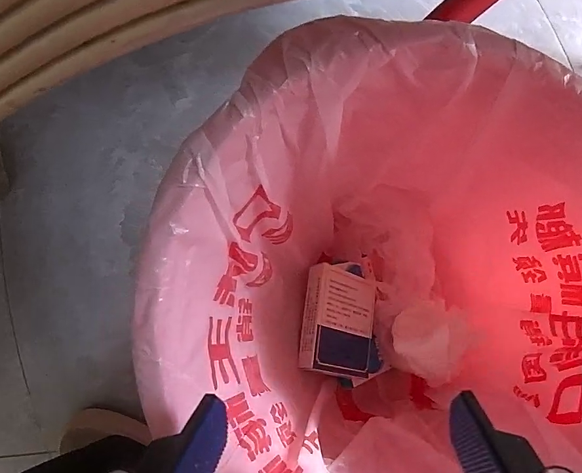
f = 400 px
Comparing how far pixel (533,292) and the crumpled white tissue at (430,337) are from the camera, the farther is the crumpled white tissue at (430,337).
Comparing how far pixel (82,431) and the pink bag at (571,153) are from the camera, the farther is pixel (82,431).
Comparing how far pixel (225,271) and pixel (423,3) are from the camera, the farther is pixel (423,3).
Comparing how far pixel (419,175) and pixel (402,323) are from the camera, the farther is pixel (402,323).
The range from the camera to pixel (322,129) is 18 centimetres.
